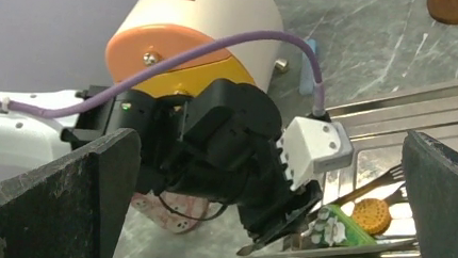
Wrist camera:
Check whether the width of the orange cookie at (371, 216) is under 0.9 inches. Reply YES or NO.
NO

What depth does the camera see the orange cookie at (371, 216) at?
Maybe 56 centimeters.

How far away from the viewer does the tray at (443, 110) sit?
The depth is 63 centimeters.

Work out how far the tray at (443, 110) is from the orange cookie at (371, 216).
The distance is about 18 centimeters.

